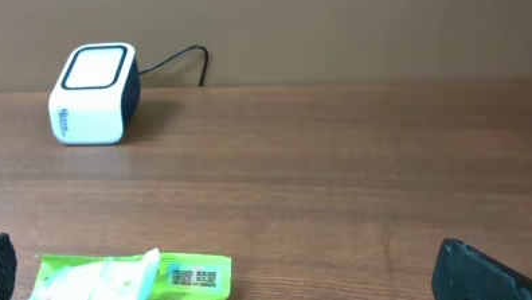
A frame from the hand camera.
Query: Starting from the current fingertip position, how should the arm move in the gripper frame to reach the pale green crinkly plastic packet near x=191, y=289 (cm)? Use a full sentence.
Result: In the end effector's own frame, reaching the pale green crinkly plastic packet near x=191, y=289 takes a move of 2.3 centimetres left, 17.1 centimetres down and 14.4 centimetres forward.
